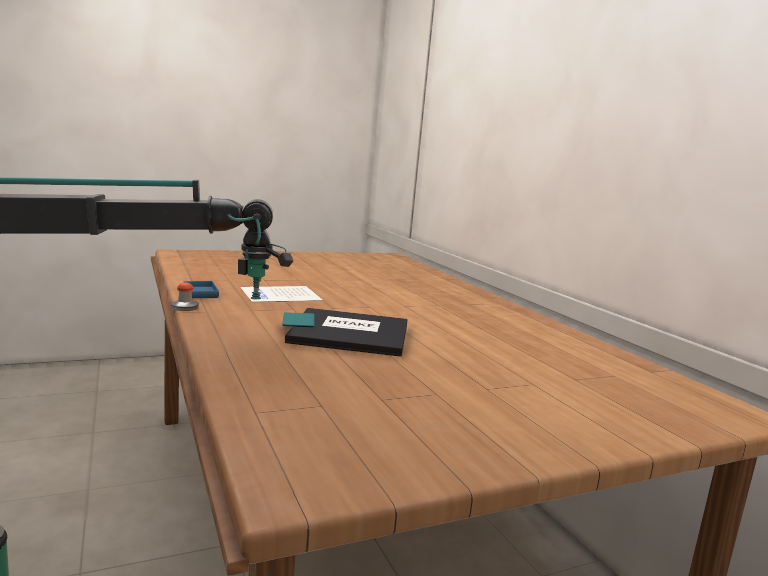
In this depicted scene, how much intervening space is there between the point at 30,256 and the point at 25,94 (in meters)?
0.763

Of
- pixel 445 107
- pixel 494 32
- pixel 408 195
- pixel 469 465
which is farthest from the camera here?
pixel 408 195

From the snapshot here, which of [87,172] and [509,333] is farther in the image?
[87,172]

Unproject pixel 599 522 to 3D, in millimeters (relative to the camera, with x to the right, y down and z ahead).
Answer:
(688, 749, 1822)

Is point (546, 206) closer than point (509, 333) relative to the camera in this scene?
No

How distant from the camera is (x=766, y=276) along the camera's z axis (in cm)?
134.1

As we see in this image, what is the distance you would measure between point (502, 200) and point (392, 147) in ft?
3.585

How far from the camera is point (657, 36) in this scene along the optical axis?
5.266 ft

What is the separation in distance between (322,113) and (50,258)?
1.605 metres

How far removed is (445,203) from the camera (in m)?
2.663

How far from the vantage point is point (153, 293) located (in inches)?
121.43

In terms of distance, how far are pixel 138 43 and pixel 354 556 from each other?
8.252 feet

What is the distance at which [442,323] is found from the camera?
1.644m

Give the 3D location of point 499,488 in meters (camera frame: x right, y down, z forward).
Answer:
(0.168, 0.292, 0.830)

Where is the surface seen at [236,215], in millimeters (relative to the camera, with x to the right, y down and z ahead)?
(-321, -158, 1242)

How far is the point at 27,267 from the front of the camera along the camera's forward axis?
9.227 ft

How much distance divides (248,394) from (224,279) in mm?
945

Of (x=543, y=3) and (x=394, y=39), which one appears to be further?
(x=394, y=39)

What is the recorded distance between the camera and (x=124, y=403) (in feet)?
8.491

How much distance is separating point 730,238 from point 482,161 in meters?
1.142

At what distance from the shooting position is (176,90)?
9.494ft

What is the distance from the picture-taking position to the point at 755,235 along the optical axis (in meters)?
1.364

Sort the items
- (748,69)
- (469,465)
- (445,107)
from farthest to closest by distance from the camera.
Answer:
(445,107)
(748,69)
(469,465)
